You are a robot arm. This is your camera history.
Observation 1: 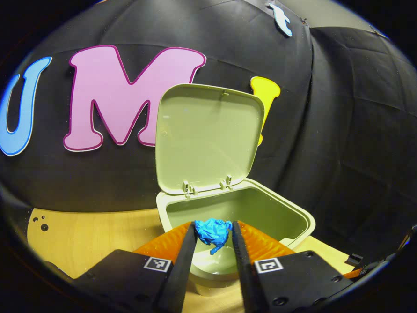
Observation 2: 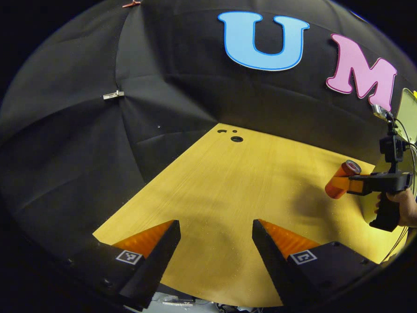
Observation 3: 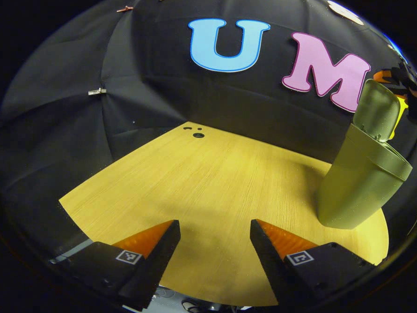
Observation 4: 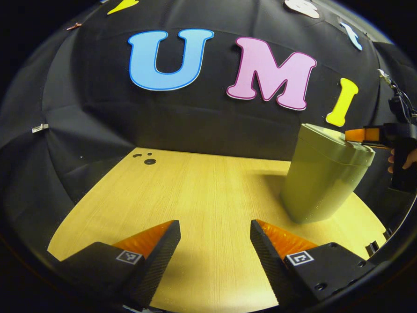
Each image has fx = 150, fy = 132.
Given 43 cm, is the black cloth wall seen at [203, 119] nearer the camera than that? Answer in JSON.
{"estimate": false}
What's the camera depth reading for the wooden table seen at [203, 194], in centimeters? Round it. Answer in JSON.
{"estimate_cm": 49}
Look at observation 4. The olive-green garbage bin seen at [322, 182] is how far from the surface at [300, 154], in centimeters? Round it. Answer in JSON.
{"estimate_cm": 13}
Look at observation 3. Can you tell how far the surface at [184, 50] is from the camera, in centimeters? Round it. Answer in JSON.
{"estimate_cm": 51}
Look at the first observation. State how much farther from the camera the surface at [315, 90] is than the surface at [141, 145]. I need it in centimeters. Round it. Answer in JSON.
{"estimate_cm": 14}
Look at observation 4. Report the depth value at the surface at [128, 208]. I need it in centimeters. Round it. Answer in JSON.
{"estimate_cm": 38}
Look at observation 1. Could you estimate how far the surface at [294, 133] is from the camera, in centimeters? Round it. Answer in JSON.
{"estimate_cm": 61}
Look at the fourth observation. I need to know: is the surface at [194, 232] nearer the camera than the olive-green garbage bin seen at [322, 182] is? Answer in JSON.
{"estimate": false}
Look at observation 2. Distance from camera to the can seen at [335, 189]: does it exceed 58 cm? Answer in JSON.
{"estimate": false}
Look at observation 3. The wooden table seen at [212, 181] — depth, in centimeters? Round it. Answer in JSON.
{"estimate_cm": 45}
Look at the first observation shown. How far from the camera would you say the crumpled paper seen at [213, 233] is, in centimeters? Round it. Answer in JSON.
{"estimate_cm": 12}
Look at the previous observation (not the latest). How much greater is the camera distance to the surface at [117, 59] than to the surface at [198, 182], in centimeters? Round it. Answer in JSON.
{"estimate_cm": 7}
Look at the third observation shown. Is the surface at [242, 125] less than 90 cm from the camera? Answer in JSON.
{"estimate": true}
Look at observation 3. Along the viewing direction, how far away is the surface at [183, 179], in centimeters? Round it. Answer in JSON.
{"estimate_cm": 44}
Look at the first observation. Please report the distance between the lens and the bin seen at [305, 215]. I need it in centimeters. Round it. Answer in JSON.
{"estimate_cm": 20}
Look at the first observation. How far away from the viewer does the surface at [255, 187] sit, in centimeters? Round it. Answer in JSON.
{"estimate_cm": 29}
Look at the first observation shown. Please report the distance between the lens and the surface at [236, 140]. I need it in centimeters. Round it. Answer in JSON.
{"estimate_cm": 26}
